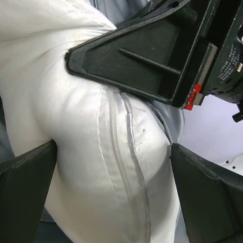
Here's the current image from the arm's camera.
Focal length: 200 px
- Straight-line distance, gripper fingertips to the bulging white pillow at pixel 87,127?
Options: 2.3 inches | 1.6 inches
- 1.6 inches
